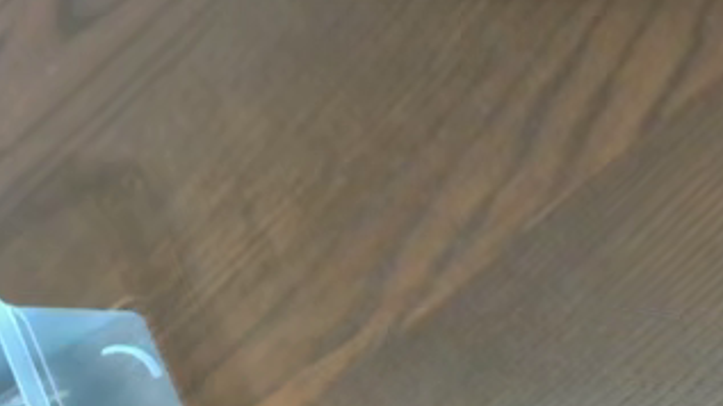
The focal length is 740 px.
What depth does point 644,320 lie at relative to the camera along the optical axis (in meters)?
0.30

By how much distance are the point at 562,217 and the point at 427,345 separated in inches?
3.35

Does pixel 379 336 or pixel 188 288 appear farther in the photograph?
pixel 188 288

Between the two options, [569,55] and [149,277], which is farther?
[149,277]

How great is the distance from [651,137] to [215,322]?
0.23 meters

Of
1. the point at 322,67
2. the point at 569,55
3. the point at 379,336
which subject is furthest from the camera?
the point at 322,67

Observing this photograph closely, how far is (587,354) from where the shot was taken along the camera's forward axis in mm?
308

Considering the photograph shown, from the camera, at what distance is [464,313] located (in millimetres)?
333

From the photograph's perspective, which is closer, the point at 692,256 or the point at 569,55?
the point at 692,256

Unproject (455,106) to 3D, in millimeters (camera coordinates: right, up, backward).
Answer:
(44, 44, -344)

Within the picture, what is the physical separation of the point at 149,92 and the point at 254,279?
118 millimetres

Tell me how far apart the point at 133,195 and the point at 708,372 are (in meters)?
0.30

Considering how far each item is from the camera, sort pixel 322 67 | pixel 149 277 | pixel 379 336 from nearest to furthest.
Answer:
pixel 379 336 → pixel 322 67 → pixel 149 277

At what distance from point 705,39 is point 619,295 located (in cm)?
11.3

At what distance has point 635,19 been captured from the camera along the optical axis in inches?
12.38

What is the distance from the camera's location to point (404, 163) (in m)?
0.35

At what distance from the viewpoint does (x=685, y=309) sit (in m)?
0.29

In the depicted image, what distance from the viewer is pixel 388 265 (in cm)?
35.0

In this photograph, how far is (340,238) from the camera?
0.36m

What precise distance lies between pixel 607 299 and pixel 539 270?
0.03 metres

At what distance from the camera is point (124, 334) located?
0.40m

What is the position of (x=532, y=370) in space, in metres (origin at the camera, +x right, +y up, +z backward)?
(0.076, -0.074, -0.317)

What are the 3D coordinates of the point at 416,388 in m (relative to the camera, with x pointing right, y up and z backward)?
(0.026, -0.087, -0.339)
